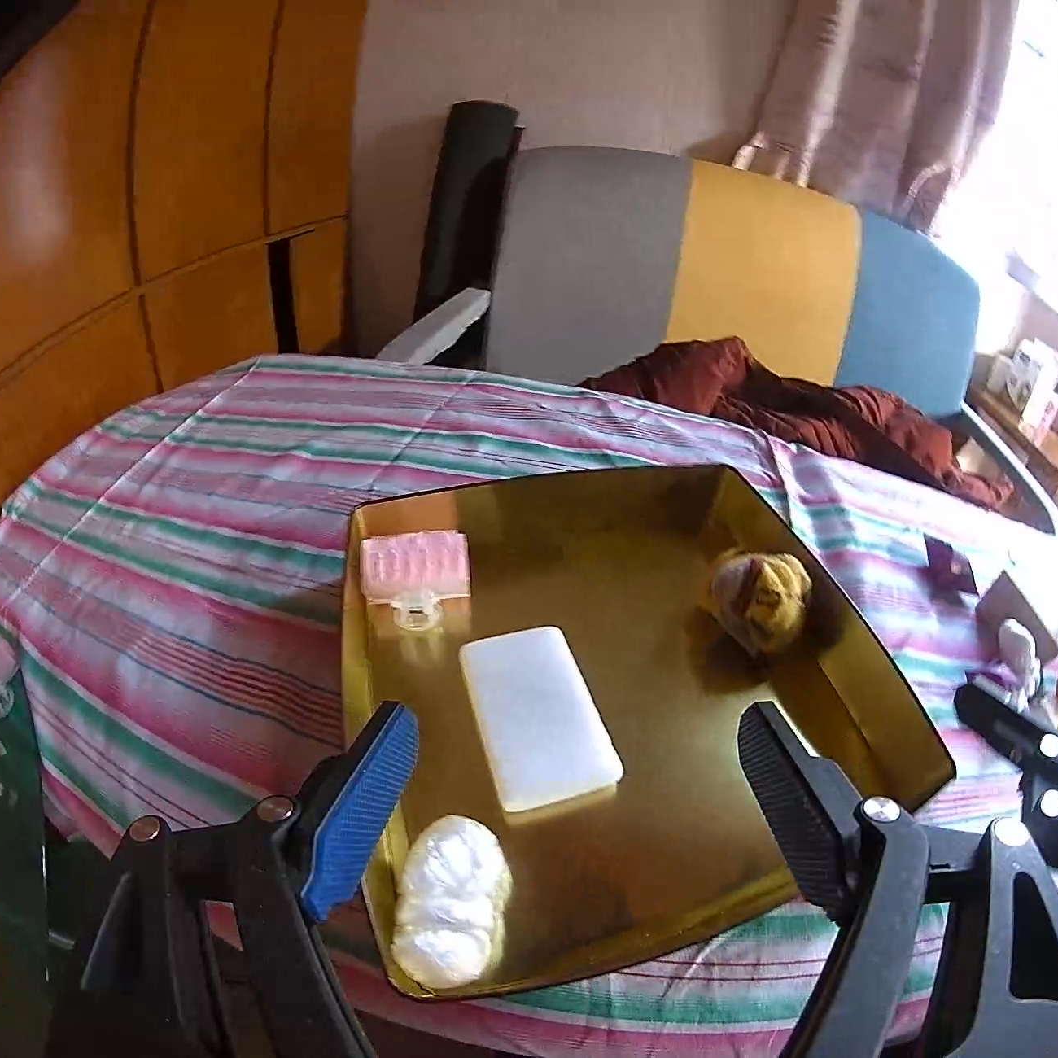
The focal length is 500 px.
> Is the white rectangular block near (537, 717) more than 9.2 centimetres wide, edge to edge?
No
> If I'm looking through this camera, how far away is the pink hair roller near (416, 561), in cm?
29.3 centimetres
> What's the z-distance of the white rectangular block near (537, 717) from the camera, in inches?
9.3 inches
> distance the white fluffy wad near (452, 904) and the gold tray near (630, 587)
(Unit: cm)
22.9 centimetres
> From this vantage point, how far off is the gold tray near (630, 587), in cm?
33.5 centimetres
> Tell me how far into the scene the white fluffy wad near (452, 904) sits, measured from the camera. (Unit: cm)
15.6 centimetres
